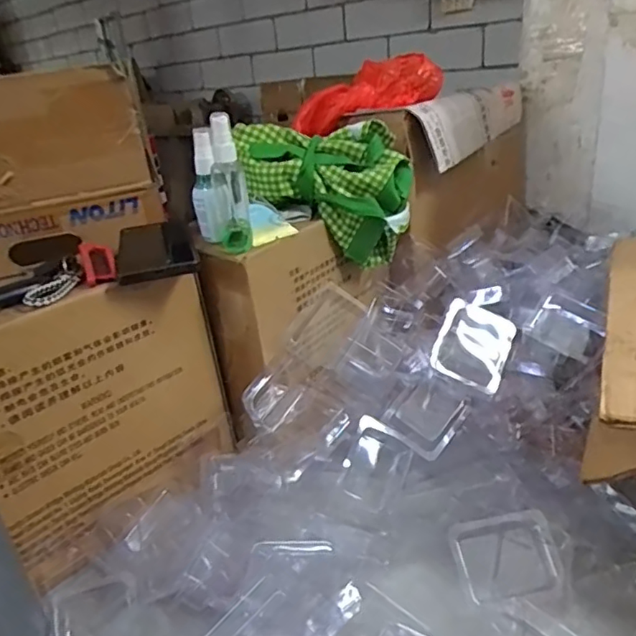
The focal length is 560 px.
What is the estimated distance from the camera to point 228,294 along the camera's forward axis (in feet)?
2.019

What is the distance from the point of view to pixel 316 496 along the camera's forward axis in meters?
0.602

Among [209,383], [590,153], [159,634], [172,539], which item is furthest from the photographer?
[590,153]

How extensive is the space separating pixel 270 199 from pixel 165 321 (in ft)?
0.679

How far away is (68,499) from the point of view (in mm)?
566

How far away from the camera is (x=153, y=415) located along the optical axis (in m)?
0.615

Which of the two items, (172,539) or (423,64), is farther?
(423,64)

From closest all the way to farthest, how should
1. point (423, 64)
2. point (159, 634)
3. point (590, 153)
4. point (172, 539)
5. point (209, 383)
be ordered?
1. point (159, 634)
2. point (172, 539)
3. point (209, 383)
4. point (423, 64)
5. point (590, 153)

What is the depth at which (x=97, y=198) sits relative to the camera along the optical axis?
2.465ft

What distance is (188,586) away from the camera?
1.708ft

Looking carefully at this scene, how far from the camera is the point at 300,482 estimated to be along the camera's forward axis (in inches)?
23.66

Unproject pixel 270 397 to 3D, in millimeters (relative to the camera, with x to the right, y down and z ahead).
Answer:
(-55, 92, 654)

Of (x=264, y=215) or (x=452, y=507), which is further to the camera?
(x=264, y=215)

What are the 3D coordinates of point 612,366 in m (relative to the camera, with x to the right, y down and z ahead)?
(0.249, 0.041, 0.476)

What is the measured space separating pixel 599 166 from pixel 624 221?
3.91 inches

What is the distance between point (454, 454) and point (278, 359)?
234 mm

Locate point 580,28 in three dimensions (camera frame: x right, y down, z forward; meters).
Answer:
(0.402, -0.444, 0.864)

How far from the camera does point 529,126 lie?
972 mm

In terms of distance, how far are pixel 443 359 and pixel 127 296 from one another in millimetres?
334

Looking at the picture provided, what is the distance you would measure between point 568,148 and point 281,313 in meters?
0.612

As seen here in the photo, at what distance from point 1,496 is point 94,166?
0.438 meters

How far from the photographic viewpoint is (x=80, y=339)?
53.1 centimetres

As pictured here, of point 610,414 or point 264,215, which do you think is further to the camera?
point 264,215
